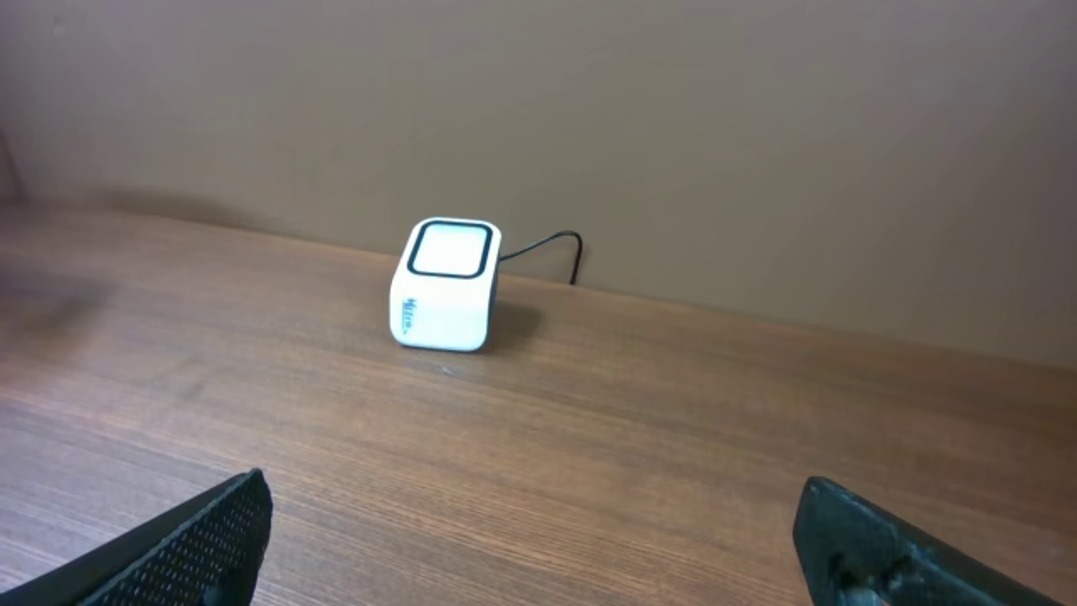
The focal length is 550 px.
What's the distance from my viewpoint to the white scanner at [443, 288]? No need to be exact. approximately 48 centimetres
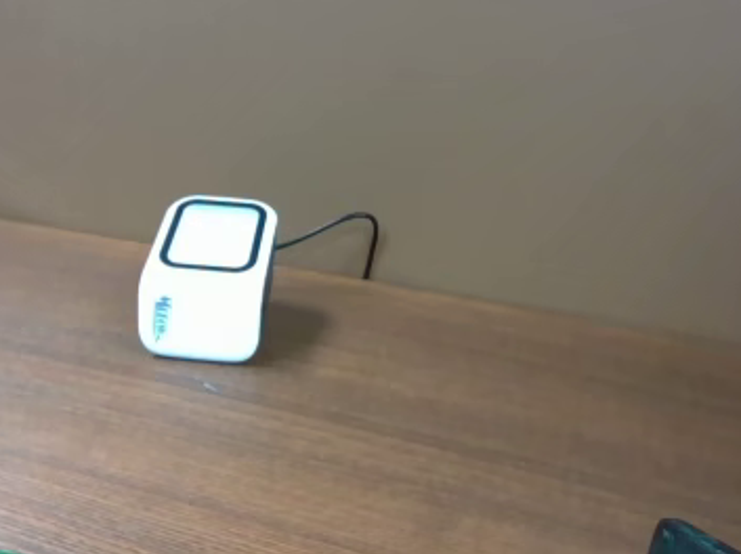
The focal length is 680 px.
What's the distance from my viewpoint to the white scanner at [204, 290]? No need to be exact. approximately 48 centimetres
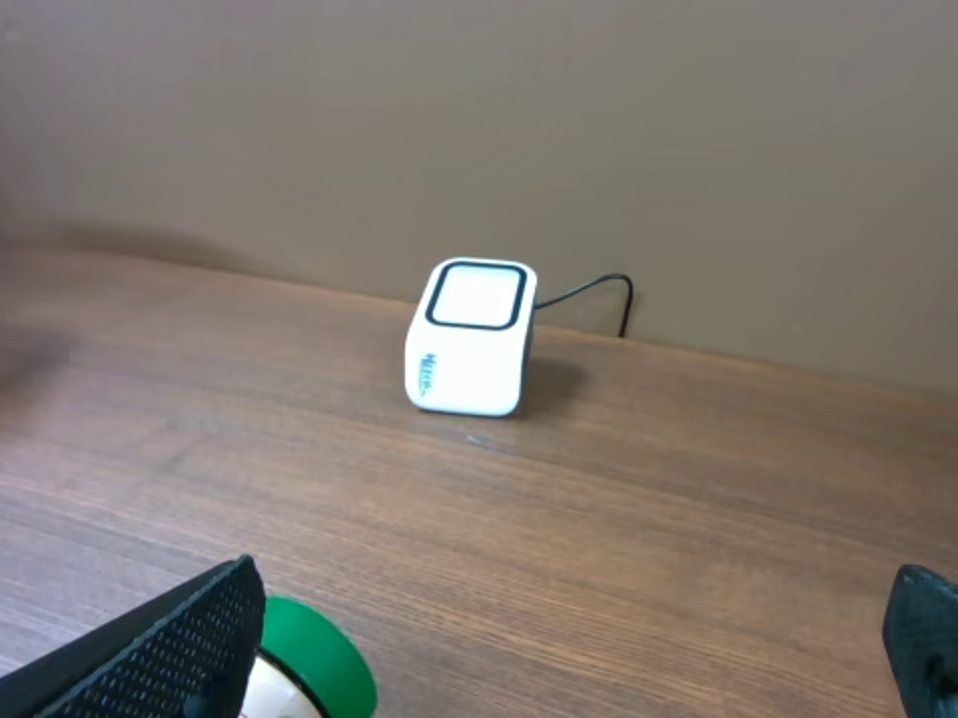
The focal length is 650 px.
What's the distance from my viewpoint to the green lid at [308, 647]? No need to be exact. approximately 23 centimetres
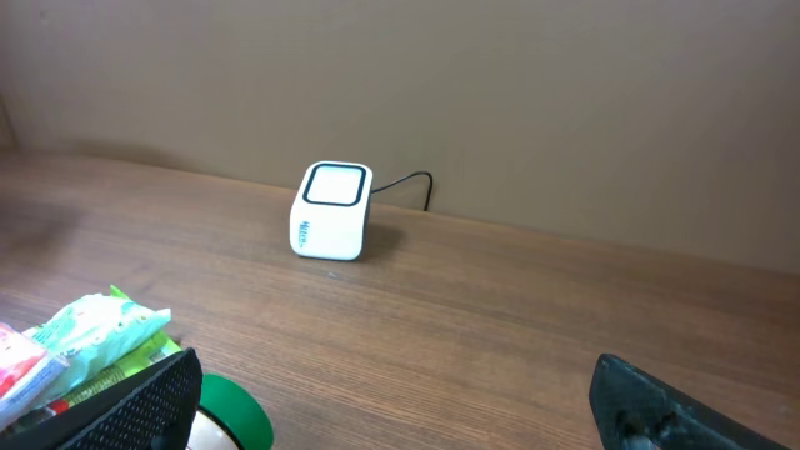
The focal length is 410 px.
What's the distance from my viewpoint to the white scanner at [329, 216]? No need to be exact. approximately 48 centimetres
